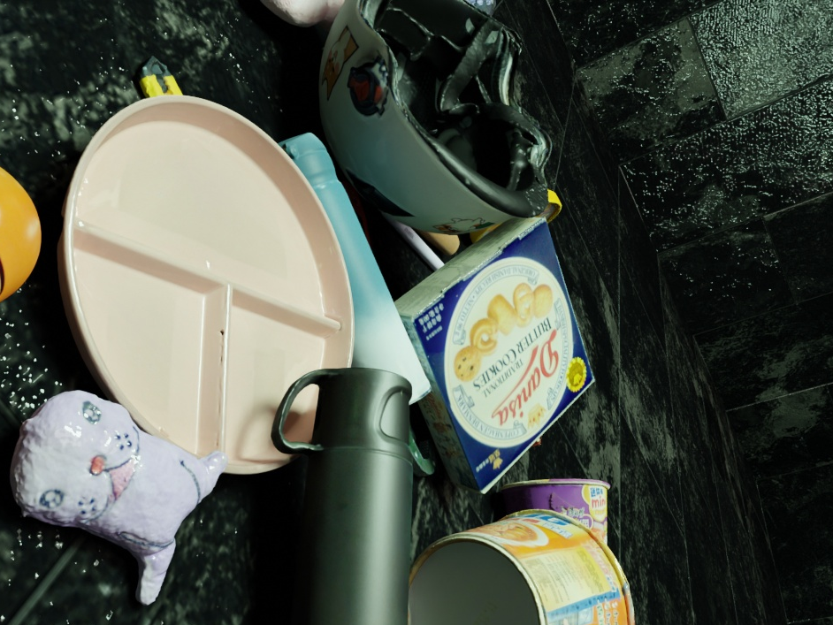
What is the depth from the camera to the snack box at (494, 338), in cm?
72.3
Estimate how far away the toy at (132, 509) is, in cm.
38.2
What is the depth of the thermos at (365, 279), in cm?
62.0
